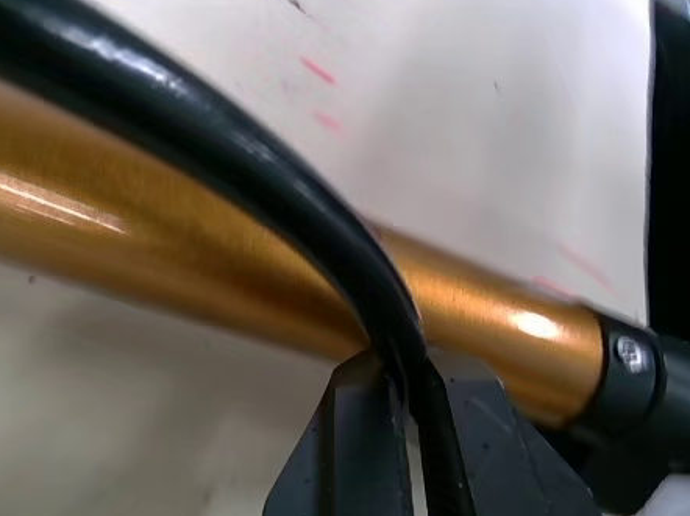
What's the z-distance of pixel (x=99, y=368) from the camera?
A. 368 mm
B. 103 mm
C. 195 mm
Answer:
B
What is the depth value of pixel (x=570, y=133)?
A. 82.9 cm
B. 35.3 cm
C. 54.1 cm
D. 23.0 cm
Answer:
D
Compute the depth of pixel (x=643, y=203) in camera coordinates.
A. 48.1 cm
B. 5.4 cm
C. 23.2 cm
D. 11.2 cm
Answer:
C
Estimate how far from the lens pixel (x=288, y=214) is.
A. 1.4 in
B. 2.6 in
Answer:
B
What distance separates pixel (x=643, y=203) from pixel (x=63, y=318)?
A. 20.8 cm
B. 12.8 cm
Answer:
A
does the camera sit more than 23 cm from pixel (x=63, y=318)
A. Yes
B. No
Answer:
B
